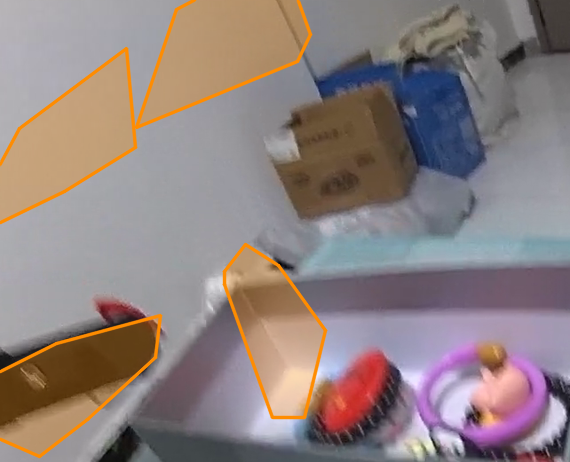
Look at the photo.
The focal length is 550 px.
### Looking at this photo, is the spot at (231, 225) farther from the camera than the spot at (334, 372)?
yes

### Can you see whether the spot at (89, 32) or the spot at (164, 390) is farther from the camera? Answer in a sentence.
When the spot at (89, 32) and the spot at (164, 390) are compared by camera distance, the farther is the spot at (89, 32).

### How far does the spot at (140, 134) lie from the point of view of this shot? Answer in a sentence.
The range from the camera to the spot at (140, 134) is 109.1 cm.

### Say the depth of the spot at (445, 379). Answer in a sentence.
The image puts the spot at (445, 379) at a depth of 23.7 cm.

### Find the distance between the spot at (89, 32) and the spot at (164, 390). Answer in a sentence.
The vector from the spot at (89, 32) to the spot at (164, 390) has a length of 96.9 cm.

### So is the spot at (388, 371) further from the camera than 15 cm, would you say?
yes

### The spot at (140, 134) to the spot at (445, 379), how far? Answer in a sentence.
The straight-line distance between the spot at (140, 134) and the spot at (445, 379) is 97.0 cm.

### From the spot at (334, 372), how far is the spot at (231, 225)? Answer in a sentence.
The 3D distance between the spot at (334, 372) and the spot at (231, 225) comes to 97.2 cm.

